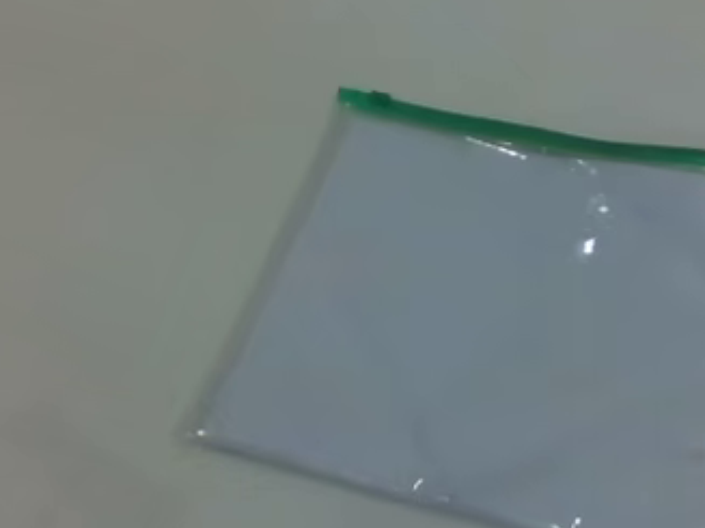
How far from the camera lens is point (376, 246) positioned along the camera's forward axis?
0.688m

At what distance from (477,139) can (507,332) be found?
0.415 feet

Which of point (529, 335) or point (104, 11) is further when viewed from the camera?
point (104, 11)

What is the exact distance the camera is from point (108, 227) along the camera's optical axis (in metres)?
0.721

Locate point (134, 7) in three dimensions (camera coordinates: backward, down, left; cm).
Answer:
(-81.4, -15.5, 13.1)

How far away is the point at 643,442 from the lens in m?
0.603

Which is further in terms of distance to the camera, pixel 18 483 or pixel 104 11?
pixel 104 11

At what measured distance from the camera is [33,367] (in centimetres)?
67.6

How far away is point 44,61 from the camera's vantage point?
2.620 feet

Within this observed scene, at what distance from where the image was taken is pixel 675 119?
709 mm

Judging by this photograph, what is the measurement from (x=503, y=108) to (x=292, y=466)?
0.788 ft

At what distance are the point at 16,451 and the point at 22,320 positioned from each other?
0.077m

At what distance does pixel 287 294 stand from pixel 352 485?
0.117 metres

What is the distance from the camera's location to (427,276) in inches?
26.49

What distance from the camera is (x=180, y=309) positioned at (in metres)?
0.684

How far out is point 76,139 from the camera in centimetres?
76.1

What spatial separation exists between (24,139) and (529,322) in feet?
1.032

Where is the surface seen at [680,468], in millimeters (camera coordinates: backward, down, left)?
(-594, 94, -150)

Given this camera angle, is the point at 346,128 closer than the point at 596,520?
No

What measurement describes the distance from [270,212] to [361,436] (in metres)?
0.148

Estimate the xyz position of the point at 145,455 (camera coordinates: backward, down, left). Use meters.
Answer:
(-0.637, 0.093, 0.101)
